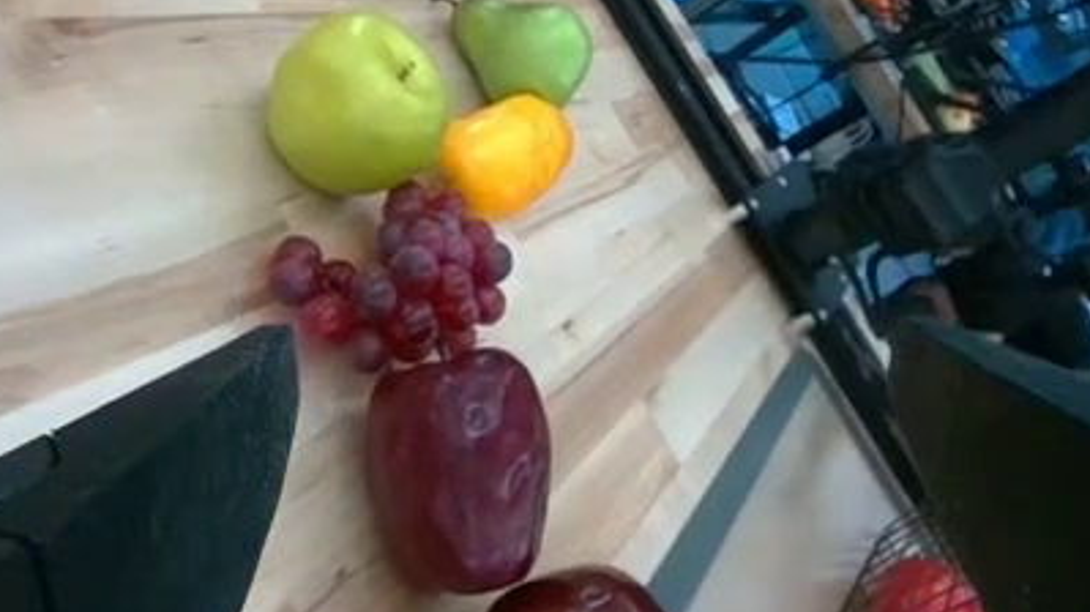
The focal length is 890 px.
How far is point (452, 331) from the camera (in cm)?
34.9
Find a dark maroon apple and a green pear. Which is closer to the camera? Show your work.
Dark maroon apple: pixel (454, 416), depth ≈ 30.3 cm
Green pear: pixel (520, 36), depth ≈ 51.7 cm
Comparison: 30.3 < 51.7
Closer: dark maroon apple
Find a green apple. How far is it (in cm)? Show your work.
Pixel: (356, 88)
Opposite edges: (269, 103), (446, 103)
Size in the image = 446 − 269 = 177 px
True size ≈ 7.4 cm
Distance from the camera = focal length × true size ÷ size in the image = 890 × 7.4 ÷ 177 = 37.2 cm
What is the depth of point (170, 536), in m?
0.076
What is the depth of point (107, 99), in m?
0.327
